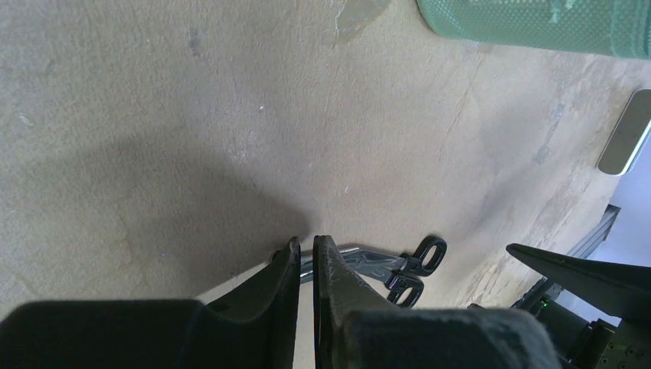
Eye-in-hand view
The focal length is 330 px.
**Question:** What's the distance to pixel column 585, row 208 from the camera position?
**Answer:** Estimated at 47.6 cm.

**Question:** Pixel column 61, row 125 and pixel column 190, row 277: which is further from the camera?
**Answer:** pixel column 190, row 277

**Question:** Is pixel column 625, row 199 at a shallower depth than pixel column 395, row 170? Yes or no?
**Answer:** no

**Question:** Which one is closer to the lens, pixel column 34, row 36 or pixel column 477, row 53, in this image?
**Answer:** Pixel column 34, row 36 is closer.

**Question:** Pixel column 61, row 125 and pixel column 190, row 277: distance?
**Answer:** They're about 6.8 cm apart.

